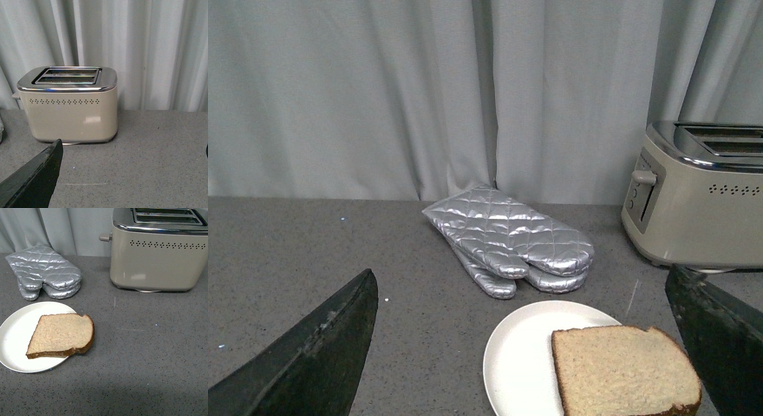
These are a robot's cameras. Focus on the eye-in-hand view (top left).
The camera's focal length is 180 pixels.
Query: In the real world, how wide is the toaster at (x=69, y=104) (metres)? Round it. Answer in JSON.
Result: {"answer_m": 0.24}
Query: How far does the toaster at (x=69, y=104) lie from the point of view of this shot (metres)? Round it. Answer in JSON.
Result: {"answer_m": 0.42}
